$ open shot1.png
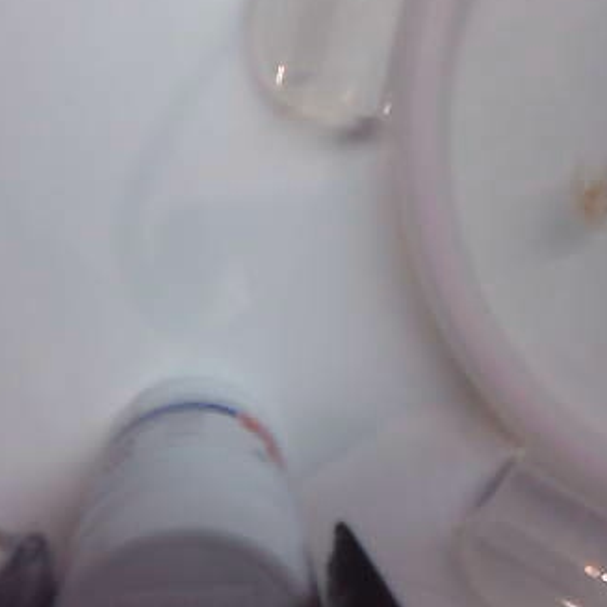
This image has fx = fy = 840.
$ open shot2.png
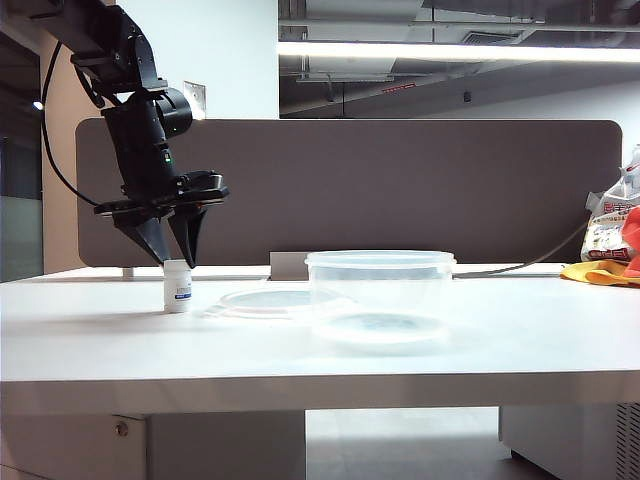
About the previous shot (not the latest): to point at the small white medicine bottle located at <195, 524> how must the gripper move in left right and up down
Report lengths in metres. Right by 0.000 meters and up by 0.003 meters
